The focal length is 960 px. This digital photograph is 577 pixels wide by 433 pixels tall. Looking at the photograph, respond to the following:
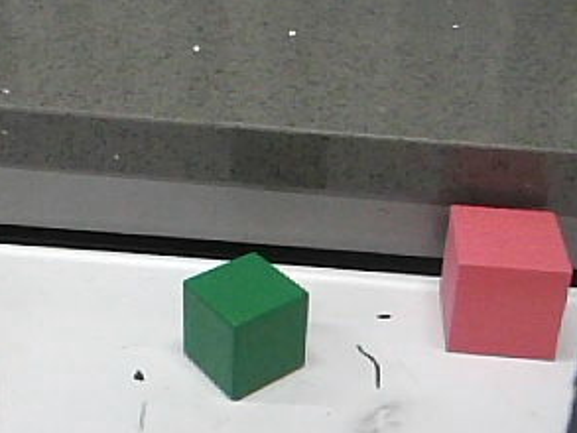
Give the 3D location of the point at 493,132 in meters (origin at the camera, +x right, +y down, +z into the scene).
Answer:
(0.120, -0.049, 0.564)

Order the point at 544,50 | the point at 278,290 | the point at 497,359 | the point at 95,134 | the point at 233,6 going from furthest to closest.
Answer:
the point at 233,6, the point at 544,50, the point at 95,134, the point at 497,359, the point at 278,290

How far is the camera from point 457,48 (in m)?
0.68

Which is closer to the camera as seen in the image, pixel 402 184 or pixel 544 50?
pixel 402 184

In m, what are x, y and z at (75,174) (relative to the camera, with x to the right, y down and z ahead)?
(-0.130, -0.026, 0.591)

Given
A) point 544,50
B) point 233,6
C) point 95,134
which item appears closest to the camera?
point 95,134

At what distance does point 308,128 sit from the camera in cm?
56.1

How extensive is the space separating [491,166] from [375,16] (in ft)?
0.69

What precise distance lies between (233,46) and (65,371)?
25.7 centimetres

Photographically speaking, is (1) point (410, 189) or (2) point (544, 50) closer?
(1) point (410, 189)

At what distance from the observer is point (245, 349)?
489 mm

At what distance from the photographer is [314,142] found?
1.845 feet

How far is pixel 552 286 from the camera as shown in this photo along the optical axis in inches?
20.16

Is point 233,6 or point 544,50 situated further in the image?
point 233,6

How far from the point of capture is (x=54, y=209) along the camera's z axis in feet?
1.99

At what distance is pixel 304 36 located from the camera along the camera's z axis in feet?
2.25

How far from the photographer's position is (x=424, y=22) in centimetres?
71.8

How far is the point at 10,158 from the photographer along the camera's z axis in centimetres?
58.8

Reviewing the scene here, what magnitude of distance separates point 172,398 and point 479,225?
193 millimetres

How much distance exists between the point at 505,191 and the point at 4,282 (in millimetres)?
301

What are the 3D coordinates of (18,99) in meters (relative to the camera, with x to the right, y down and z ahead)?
(-0.161, -0.070, 0.576)

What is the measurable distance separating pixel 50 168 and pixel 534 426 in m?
0.32

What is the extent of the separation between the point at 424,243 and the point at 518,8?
10.24 inches
